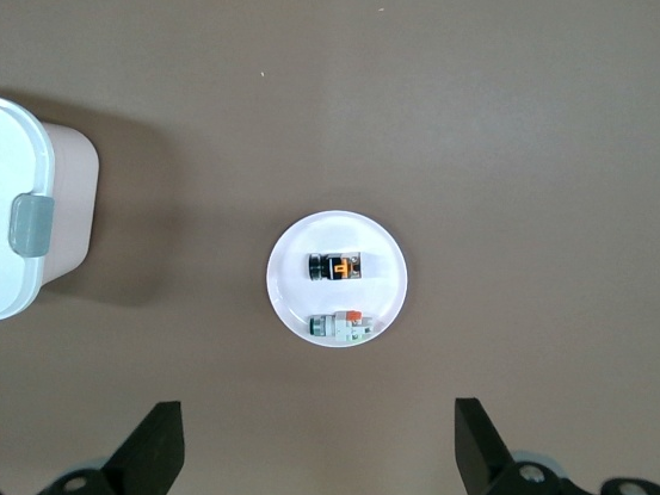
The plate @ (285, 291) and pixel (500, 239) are 29.2 centimetres apart.
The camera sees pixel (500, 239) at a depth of 59.6 centimetres.
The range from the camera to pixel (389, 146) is 58.8 centimetres.
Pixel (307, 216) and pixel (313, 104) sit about 14.4 centimetres from each other.
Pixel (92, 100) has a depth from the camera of 61.2 centimetres.
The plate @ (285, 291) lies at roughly 62.4 centimetres from the camera.
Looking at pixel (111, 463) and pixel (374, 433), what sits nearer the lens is pixel (111, 463).
